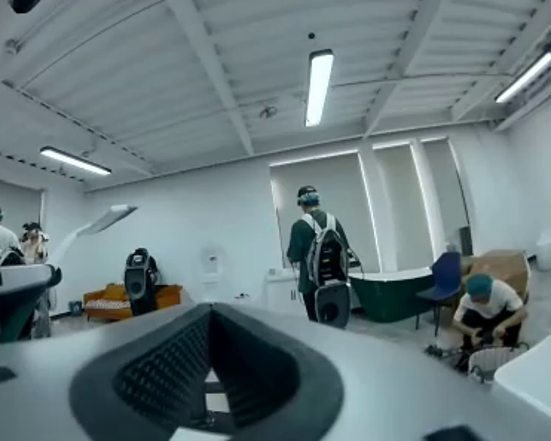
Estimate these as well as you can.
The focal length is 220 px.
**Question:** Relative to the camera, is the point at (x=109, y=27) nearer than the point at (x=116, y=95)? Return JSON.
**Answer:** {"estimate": true}

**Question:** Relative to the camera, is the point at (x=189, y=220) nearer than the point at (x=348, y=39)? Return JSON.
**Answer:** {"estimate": false}

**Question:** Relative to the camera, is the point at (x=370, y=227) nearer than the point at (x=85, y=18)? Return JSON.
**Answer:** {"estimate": false}

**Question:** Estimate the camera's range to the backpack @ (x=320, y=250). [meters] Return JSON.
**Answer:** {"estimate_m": 1.83}

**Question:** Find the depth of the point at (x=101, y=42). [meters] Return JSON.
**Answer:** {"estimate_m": 1.02}

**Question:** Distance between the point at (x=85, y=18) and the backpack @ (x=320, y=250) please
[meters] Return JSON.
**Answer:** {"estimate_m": 2.44}

